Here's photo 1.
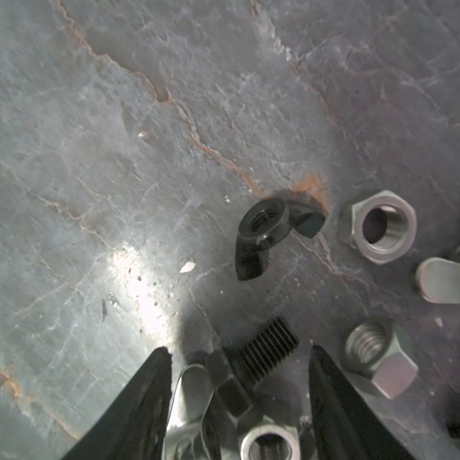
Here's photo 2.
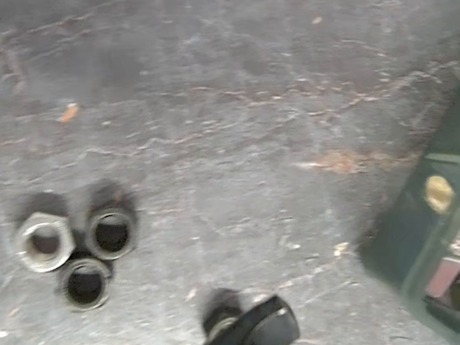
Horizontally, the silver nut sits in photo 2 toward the left.
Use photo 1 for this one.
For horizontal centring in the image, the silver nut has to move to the left.
